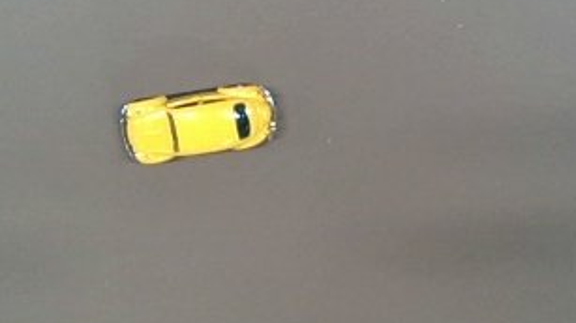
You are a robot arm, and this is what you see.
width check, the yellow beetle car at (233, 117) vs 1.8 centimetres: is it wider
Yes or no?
Yes
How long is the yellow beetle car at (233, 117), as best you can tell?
4.4 inches
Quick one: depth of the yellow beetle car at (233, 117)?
20.1 inches
